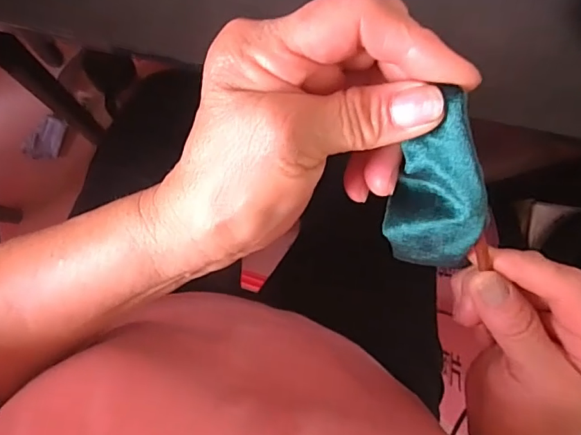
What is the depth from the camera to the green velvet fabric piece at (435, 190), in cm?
21.2
